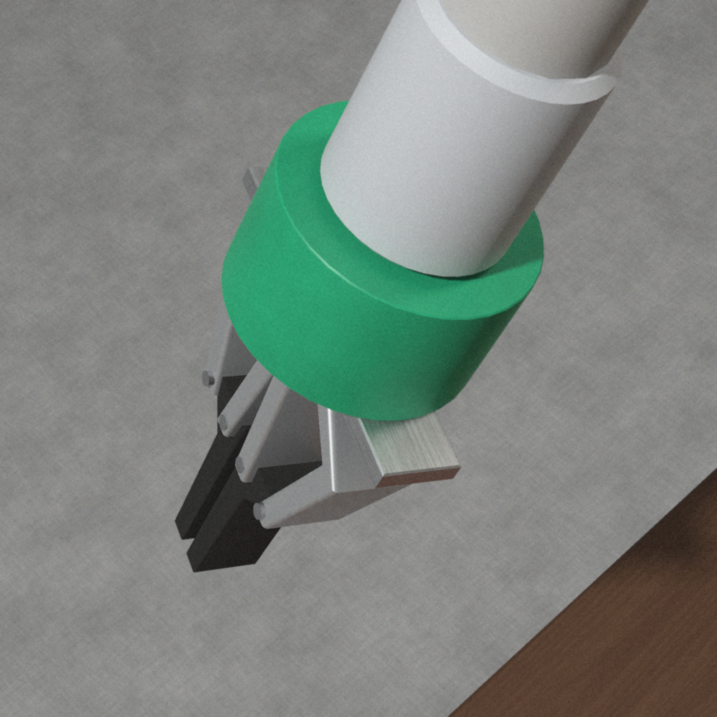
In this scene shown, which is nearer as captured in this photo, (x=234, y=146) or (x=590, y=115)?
(x=590, y=115)

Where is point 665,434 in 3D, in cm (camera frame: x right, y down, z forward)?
(29.6, 7.4, 176.4)

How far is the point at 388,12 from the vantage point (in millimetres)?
2149

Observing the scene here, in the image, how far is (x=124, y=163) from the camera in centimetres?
204.8

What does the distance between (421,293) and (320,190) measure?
35 mm

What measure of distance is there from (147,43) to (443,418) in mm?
654

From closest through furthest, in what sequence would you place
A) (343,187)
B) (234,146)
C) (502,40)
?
(502,40) → (343,187) → (234,146)

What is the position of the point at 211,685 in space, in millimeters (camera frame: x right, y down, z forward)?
(-134, 297, 1654)

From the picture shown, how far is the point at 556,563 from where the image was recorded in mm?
1692

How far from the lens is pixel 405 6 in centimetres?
38.8

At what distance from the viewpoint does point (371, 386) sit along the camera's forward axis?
1.415 feet

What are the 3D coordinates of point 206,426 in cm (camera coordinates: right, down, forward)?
(-15.2, 6.8, 182.4)

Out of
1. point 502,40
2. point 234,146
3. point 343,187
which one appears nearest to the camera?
point 502,40

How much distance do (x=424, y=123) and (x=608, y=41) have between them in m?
0.043

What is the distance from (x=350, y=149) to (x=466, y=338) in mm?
52

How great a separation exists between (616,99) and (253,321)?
5.410 feet

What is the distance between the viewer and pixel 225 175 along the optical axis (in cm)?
202.2

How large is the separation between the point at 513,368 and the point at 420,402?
1394 millimetres

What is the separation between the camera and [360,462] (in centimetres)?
45.6

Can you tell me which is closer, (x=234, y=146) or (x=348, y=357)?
(x=348, y=357)

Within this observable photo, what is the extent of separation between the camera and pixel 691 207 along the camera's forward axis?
6.325 ft

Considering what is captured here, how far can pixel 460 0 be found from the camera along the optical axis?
0.375 m

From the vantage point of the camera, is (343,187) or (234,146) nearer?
(343,187)
